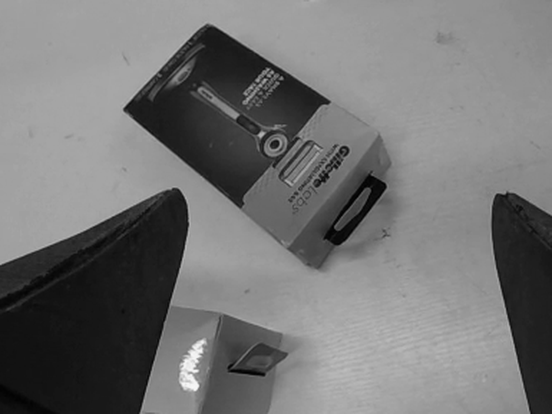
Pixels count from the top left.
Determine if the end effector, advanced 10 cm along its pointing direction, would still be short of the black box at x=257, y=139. yes
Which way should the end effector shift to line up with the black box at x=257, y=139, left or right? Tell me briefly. left
